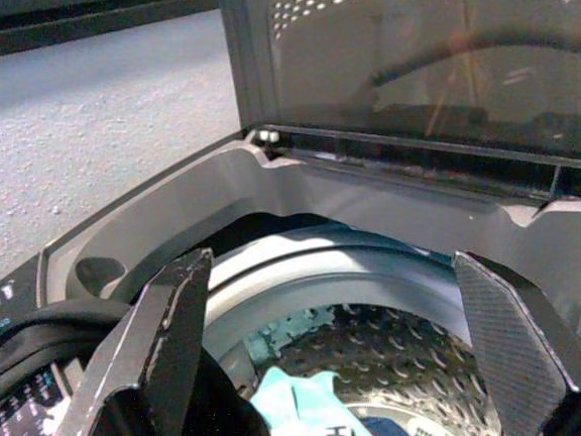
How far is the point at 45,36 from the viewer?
1.596 ft

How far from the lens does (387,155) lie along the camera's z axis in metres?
0.369

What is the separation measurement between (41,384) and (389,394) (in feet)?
1.363

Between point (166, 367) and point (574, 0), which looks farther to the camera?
point (574, 0)

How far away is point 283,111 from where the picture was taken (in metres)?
0.464

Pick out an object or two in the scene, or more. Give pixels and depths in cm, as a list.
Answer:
- perforated drum (379, 350): 53.0 cm

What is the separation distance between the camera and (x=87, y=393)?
67 mm

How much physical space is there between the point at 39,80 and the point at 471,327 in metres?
0.577

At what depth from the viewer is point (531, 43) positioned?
25.3cm

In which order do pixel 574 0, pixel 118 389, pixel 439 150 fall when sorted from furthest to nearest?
pixel 439 150 > pixel 574 0 > pixel 118 389

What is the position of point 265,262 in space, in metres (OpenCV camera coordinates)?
(-0.030, 0.054, 0.497)

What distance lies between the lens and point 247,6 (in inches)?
16.66

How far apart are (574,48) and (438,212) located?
0.140 m

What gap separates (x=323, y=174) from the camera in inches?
16.09

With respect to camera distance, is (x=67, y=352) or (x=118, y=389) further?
(x=67, y=352)

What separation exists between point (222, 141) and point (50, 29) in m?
0.241

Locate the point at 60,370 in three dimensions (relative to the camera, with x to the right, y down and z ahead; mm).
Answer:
(-141, 94, 256)

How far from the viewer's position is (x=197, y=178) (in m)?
0.476
